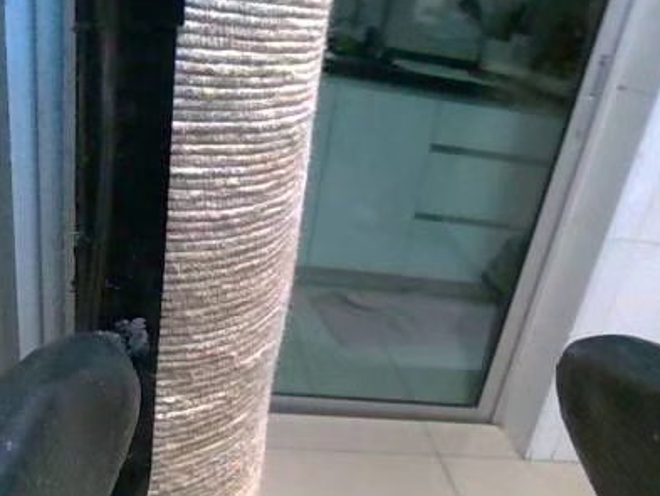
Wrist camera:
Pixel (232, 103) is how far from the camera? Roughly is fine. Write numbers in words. ten centimetres
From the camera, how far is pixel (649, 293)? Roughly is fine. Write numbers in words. one hundred eighteen centimetres
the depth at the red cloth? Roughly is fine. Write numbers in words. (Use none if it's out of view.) none
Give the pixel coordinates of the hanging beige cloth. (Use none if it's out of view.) (235, 222)
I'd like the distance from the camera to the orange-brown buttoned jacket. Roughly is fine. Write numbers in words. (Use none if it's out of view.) none
